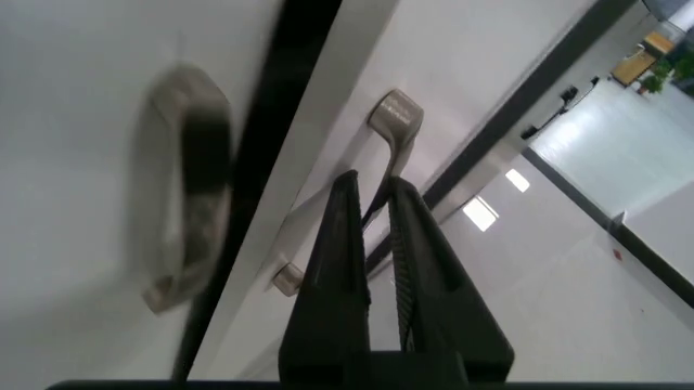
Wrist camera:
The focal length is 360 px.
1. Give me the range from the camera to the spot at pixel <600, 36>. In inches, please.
16.2 inches
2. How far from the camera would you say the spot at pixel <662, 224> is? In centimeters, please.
152.2 centimeters
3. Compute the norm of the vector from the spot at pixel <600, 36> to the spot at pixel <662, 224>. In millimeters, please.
1573 millimeters
